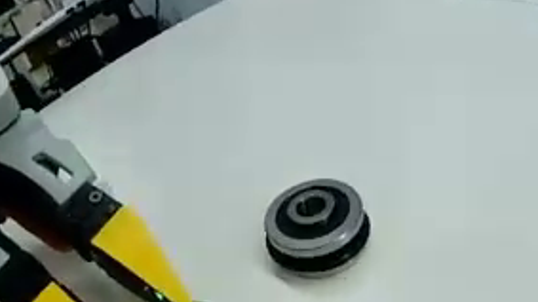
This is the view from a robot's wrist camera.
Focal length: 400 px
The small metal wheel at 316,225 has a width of 4.1cm.
